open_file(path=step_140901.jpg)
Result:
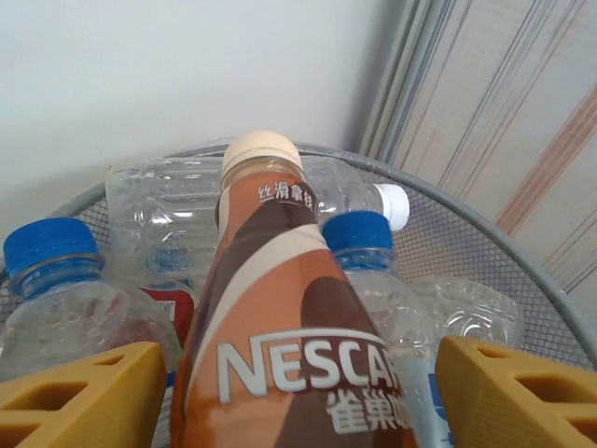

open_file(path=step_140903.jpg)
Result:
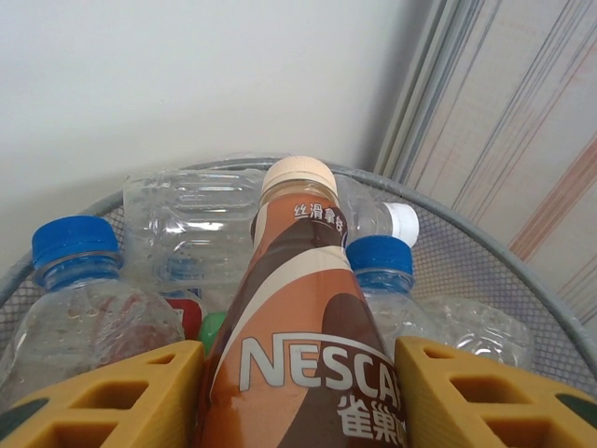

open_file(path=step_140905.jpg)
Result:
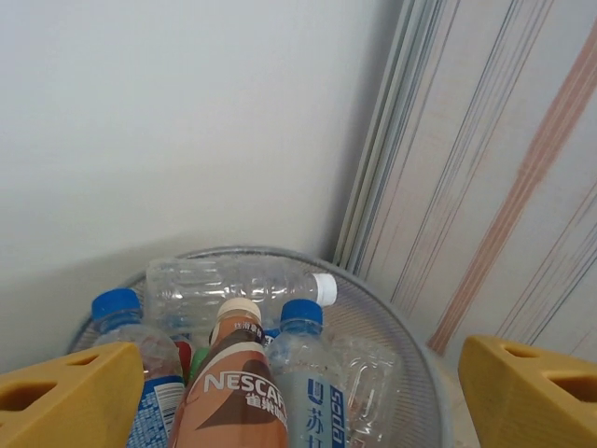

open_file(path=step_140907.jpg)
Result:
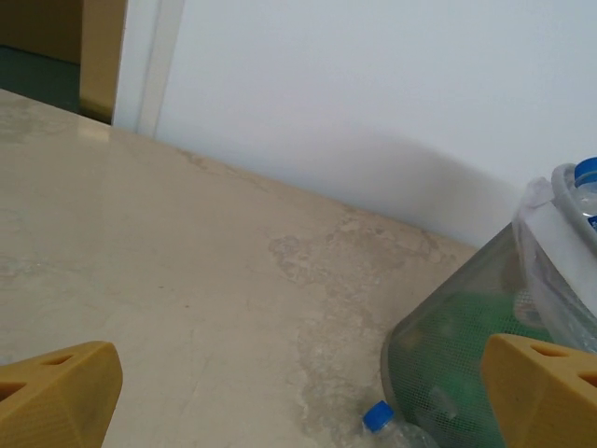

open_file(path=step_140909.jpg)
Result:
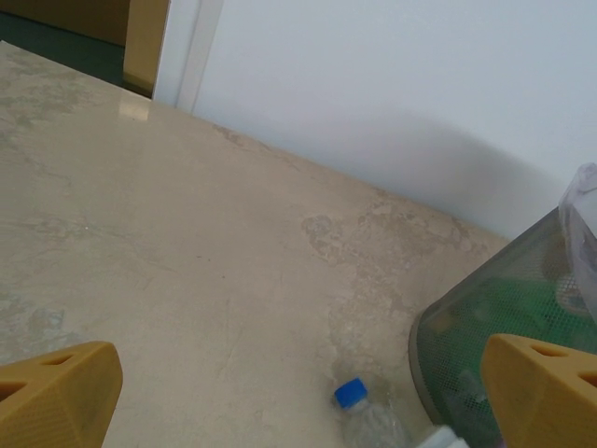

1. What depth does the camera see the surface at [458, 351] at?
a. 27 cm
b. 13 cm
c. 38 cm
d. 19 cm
c
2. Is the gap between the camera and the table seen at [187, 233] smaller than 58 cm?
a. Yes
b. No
a
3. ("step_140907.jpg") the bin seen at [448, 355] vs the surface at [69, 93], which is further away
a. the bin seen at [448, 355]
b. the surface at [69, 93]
b
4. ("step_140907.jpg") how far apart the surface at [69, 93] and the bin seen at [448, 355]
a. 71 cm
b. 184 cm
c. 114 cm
b
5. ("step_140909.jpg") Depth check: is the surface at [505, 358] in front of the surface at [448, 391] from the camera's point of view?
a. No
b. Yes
b
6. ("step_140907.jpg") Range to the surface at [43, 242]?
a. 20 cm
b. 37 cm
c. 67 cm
b
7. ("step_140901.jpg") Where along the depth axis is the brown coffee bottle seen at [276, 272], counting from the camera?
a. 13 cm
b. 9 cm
b
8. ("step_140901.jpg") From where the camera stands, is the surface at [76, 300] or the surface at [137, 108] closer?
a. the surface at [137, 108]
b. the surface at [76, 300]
b
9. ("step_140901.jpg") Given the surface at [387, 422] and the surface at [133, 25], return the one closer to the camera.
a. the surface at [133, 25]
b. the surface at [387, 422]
b
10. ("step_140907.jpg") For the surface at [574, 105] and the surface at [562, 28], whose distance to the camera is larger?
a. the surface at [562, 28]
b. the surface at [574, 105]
b
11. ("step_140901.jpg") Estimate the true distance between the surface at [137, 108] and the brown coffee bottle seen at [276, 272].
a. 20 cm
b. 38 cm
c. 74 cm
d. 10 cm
b
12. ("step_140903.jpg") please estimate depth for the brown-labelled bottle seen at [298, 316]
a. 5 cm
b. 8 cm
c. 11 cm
b
